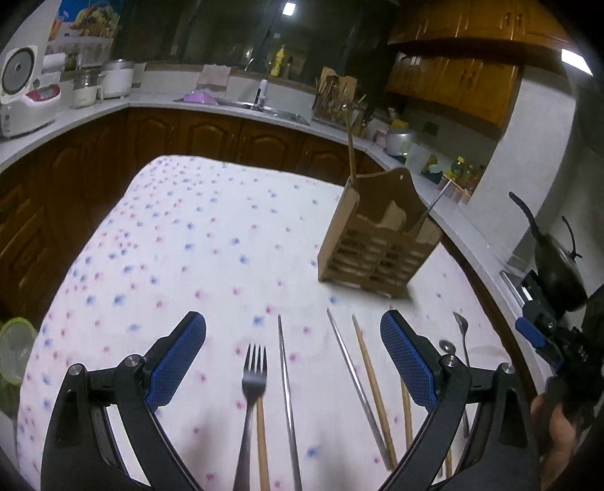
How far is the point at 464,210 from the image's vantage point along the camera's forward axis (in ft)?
2.785

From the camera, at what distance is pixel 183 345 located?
8.5 centimetres

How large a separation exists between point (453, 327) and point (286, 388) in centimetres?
33.1

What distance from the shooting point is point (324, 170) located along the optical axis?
1.304 m

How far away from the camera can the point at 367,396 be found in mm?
212

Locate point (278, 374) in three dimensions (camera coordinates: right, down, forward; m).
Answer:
(-0.012, 0.127, 0.211)

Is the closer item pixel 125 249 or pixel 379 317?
pixel 125 249

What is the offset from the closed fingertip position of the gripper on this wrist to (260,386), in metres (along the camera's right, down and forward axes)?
(-0.029, 0.098, 0.065)

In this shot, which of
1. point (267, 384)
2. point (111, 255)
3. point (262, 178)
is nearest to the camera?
point (267, 384)

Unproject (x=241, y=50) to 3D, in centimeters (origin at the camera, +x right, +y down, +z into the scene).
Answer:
(-37.6, -151.9, 128.1)

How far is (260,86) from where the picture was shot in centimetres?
128.1

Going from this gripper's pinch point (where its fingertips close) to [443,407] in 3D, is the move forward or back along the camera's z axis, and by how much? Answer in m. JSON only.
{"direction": "back", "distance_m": 0.085}

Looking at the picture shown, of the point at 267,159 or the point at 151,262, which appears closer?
the point at 151,262

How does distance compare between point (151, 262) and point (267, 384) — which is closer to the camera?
point (267, 384)

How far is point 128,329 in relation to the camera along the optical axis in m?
0.189

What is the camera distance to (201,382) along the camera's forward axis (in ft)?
0.589

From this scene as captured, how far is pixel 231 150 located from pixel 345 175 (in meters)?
0.681

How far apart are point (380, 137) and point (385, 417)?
1778mm

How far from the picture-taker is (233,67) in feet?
4.200

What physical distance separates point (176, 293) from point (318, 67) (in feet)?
6.295

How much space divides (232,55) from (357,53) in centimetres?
99.5

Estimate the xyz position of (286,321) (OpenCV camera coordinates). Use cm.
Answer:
(-0.5, 8.6, 26.5)

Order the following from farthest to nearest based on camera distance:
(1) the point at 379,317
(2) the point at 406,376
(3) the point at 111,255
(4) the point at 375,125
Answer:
(4) the point at 375,125 → (1) the point at 379,317 → (3) the point at 111,255 → (2) the point at 406,376

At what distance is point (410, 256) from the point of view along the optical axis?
30.2cm

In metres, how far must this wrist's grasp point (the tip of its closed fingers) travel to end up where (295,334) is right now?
0.140

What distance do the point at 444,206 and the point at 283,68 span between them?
4.690 feet

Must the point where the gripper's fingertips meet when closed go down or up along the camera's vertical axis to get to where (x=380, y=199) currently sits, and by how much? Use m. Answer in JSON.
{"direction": "up", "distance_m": 0.105}
